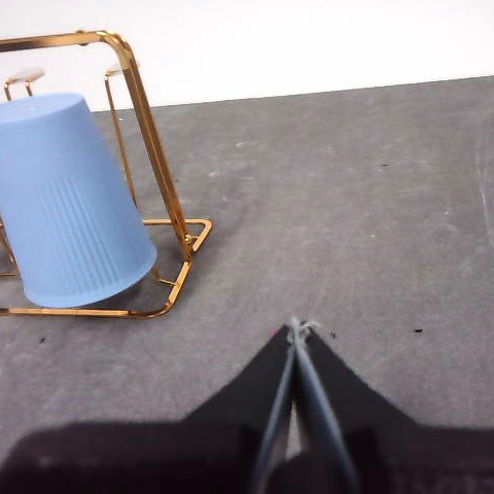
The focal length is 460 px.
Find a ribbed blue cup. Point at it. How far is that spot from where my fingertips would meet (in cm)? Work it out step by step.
Where the fingertips would meet: pixel (300, 334), depth ≈ 13.4 cm
Ribbed blue cup: pixel (82, 247), depth ≈ 26.1 cm
Forward = object depth − fingertip depth = 26.1 − 13.4 = 12.7 cm
Right of the fingertips ≈ -12.2 cm
Down from the fingertips ≈ -2.5 cm
Total distance = √(forward² + right² + down²) = √(12.7² + (-12.2)² + (-2.5)²) = 17.8 cm
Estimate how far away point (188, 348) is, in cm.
29.2
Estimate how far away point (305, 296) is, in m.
0.322
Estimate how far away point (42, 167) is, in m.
0.238
